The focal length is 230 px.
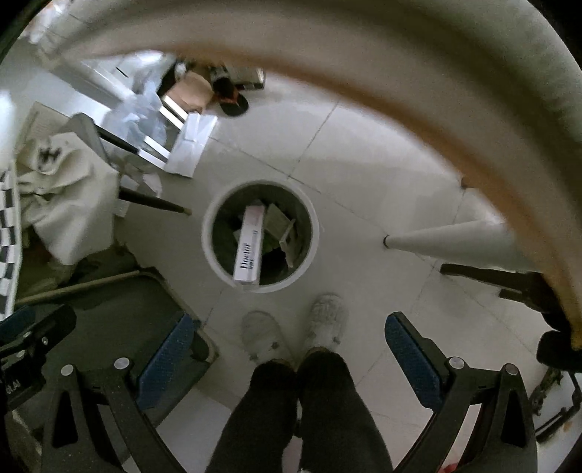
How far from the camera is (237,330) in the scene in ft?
2.186

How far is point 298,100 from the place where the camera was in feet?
2.190

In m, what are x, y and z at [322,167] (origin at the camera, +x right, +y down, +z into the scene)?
(0.094, -0.205, 0.655)

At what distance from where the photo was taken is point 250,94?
677 mm

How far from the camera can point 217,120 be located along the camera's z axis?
0.678m

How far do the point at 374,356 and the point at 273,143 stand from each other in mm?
741

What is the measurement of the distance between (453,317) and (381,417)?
0.459 metres

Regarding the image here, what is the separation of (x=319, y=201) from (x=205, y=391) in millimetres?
772

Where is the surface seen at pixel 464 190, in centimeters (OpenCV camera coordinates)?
(60.5, -17.2, 62.5)

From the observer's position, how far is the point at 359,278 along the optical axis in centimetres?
64.4

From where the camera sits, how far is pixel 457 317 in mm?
617

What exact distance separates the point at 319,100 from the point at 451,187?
1.746 feet

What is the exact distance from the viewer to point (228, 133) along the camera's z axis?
675 millimetres

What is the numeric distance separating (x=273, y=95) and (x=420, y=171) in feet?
1.788

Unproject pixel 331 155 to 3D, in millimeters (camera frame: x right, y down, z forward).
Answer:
(120, -244, 655)

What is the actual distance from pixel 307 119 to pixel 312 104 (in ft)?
0.213

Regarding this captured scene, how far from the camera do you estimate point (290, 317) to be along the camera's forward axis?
65.5 cm

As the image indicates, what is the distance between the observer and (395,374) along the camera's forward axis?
0.622m
